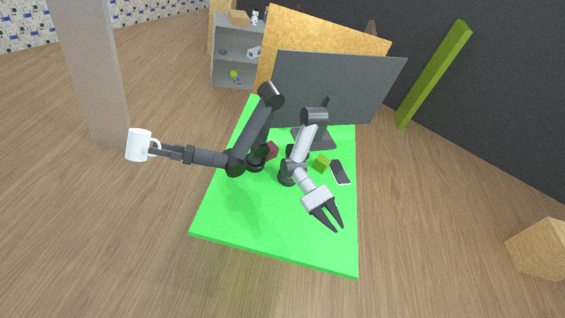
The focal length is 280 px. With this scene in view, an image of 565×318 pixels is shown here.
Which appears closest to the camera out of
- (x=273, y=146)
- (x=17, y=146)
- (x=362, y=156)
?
(x=273, y=146)

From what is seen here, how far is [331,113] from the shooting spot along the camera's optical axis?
133.7 centimetres

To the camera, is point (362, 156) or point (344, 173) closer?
point (344, 173)

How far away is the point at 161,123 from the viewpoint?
2.39m

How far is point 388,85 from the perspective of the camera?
1353mm

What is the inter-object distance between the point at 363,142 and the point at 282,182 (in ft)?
6.11

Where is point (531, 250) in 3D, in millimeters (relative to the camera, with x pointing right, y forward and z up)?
(1886, 2160, -691)

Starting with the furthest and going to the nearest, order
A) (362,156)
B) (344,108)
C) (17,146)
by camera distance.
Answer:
1. (362,156)
2. (17,146)
3. (344,108)

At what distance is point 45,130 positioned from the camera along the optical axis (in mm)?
2073

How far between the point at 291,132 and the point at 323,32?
0.54m

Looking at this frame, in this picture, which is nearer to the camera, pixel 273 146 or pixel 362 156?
pixel 273 146

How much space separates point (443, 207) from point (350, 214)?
173.2 centimetres

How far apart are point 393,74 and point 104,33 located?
1.46m

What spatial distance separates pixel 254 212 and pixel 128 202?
3.824ft

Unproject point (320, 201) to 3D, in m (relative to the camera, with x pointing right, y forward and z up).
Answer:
(0.121, 0.918, -0.137)

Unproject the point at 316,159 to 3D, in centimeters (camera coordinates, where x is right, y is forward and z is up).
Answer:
(15.7, 129.9, -0.1)

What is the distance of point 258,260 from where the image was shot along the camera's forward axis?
5.894 feet

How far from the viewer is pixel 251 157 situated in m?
1.20

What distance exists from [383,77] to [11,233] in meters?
2.12

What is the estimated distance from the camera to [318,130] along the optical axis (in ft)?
4.59

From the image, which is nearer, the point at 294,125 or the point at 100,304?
the point at 294,125

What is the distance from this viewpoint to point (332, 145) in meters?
1.47

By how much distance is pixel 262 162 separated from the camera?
4.082ft
